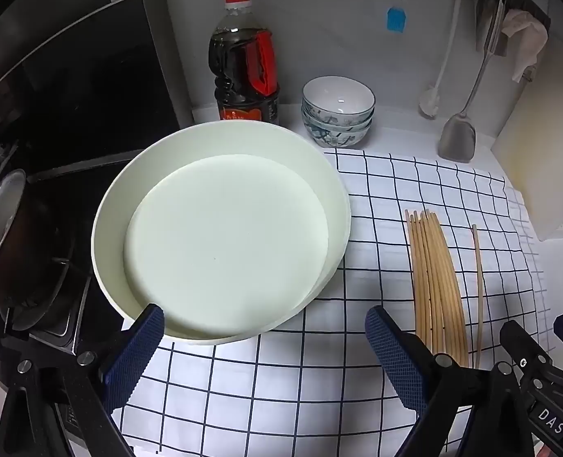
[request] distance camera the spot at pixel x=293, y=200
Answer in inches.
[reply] About 12.6 in.
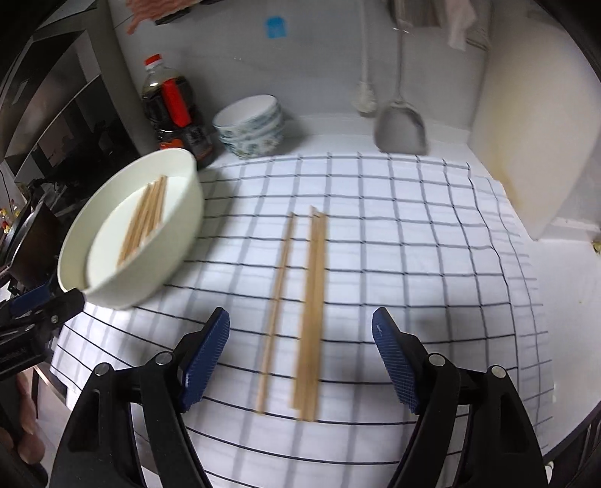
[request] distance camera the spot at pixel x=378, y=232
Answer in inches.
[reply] About 10.7 in.
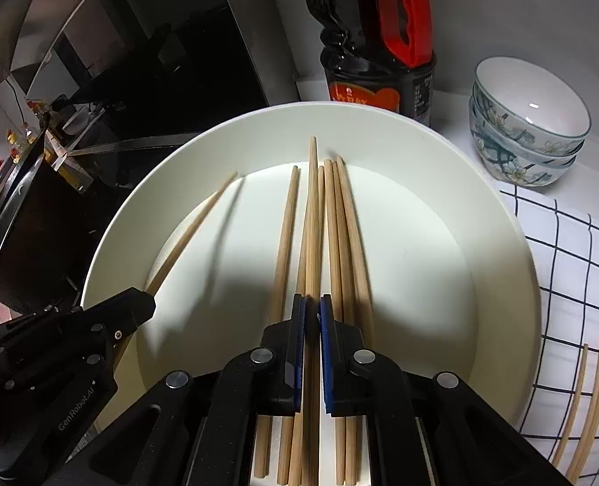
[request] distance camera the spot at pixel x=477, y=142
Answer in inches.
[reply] About 7.4 in.
